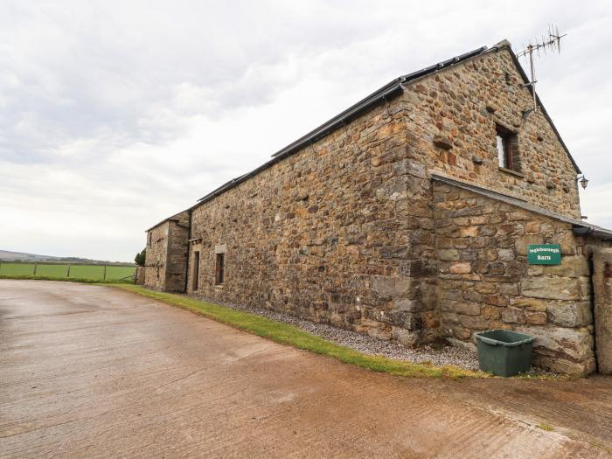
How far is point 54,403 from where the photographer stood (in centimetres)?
307

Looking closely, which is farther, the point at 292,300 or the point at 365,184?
the point at 292,300

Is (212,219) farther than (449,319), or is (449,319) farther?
(212,219)

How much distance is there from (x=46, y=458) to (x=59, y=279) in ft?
74.0

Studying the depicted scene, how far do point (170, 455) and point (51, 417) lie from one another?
1.46 meters

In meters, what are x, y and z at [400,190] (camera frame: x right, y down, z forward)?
(1.76, -0.73, 5.60)

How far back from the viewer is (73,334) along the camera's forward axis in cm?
585

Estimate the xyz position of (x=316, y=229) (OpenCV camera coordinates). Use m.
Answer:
(0.28, 0.00, 7.74)

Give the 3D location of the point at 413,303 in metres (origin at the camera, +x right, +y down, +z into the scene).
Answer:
(1.89, 1.30, 5.28)

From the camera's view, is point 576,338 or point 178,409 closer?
point 178,409

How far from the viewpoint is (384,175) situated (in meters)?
5.98

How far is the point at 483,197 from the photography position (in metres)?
5.10

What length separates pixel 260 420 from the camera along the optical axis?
8.98 feet

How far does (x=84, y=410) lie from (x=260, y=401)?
5.52 feet

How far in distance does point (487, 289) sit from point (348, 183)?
3.45 m

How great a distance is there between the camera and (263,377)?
3797mm

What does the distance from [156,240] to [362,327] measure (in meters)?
16.8

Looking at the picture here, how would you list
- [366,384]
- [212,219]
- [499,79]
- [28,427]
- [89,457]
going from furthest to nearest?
[212,219] → [499,79] → [366,384] → [28,427] → [89,457]

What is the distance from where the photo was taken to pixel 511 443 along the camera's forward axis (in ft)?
8.03

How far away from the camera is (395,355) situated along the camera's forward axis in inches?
192

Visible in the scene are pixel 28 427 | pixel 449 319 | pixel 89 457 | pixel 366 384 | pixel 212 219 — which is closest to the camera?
pixel 89 457

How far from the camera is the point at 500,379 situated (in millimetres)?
3906

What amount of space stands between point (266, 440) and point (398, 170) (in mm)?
4757
